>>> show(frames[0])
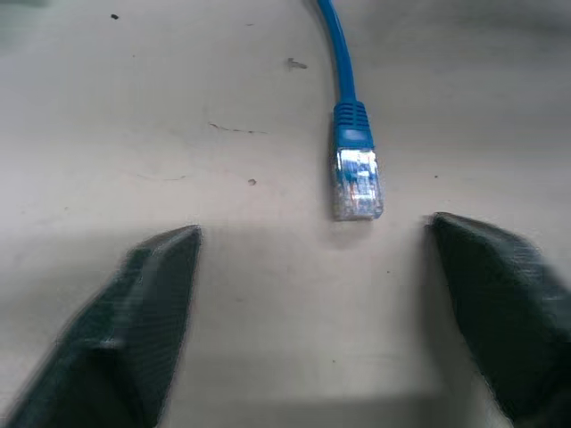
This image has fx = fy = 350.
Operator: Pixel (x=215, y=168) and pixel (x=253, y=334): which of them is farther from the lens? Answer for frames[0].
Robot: pixel (x=215, y=168)
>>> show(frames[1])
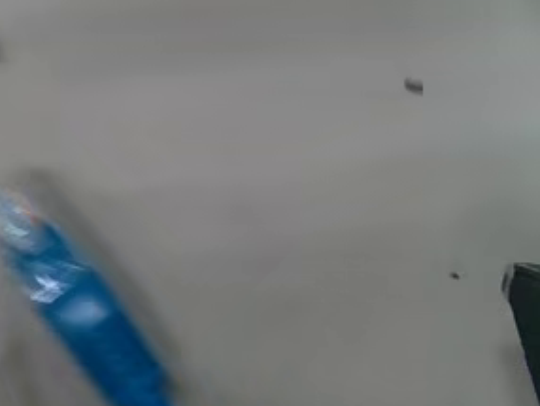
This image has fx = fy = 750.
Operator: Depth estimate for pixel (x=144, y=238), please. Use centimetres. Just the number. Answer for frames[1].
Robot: 12.4
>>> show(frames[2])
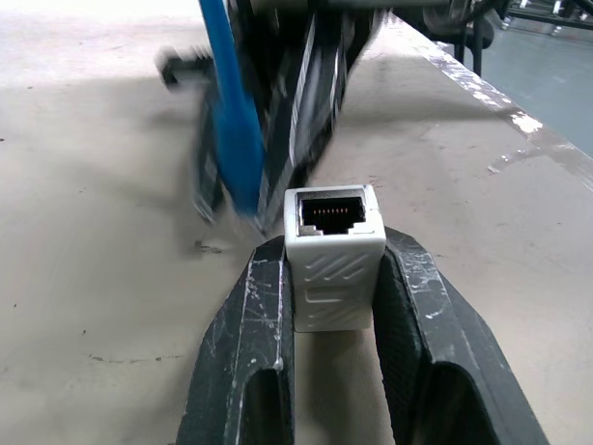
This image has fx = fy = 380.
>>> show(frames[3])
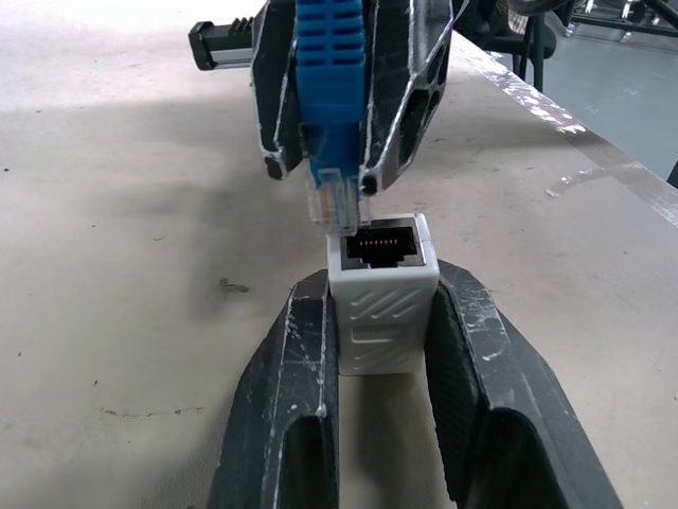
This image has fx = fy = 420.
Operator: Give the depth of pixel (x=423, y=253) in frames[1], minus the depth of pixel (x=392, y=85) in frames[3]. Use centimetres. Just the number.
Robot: 6.1
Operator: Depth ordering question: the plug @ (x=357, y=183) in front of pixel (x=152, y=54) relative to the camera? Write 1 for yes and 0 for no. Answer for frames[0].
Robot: 1
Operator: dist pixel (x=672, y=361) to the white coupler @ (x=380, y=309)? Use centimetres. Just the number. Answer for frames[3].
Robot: 7.7
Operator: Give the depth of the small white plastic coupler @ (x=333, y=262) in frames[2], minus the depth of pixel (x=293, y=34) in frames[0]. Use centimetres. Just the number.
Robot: -5.6
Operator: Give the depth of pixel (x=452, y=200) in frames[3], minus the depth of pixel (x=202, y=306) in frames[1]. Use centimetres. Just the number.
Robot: 2.1
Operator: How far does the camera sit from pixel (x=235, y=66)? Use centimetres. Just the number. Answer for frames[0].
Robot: 13.1
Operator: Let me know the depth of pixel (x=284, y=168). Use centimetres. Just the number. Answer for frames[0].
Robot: 11.0
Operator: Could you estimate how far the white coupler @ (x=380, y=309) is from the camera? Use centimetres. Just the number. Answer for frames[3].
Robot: 8.0
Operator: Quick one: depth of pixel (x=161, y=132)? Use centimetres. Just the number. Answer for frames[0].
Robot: 12.0
